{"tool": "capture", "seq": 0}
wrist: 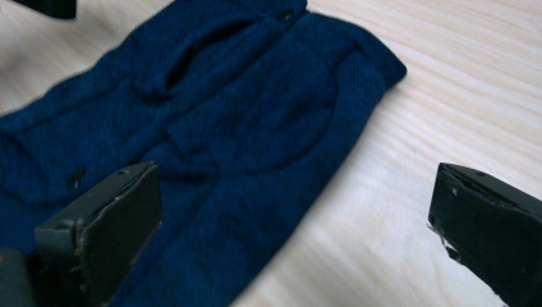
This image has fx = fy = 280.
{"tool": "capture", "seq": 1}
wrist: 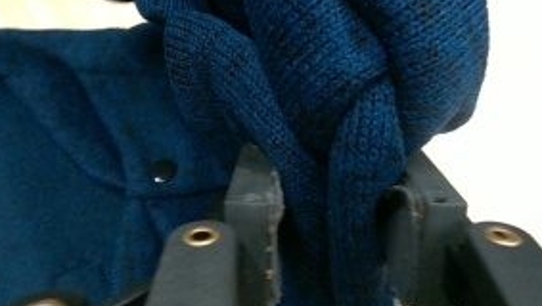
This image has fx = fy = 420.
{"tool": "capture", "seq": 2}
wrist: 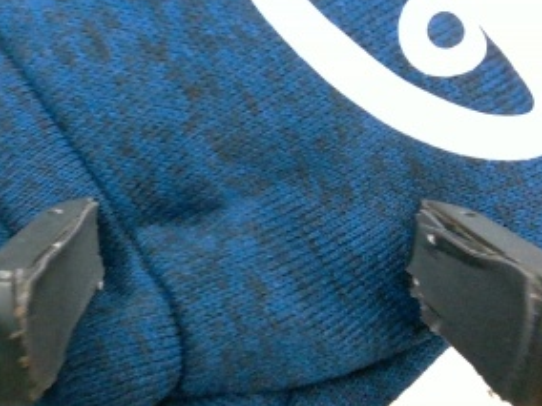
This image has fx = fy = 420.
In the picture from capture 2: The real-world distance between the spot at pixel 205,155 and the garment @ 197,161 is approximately 3 millimetres.
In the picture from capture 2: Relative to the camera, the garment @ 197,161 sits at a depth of 114 millimetres.
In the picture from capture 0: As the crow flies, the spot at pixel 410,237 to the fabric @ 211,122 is 122 millimetres.
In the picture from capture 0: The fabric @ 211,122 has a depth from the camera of 164 millimetres.
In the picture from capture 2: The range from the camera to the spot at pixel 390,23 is 121 millimetres.
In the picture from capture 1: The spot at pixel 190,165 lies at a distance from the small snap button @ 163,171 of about 11 millimetres.
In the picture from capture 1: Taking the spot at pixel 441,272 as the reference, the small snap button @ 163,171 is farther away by 103 millimetres.
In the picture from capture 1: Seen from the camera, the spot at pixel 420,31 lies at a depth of 73 millimetres.
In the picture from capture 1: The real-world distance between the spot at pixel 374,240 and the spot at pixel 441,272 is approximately 16 millimetres.
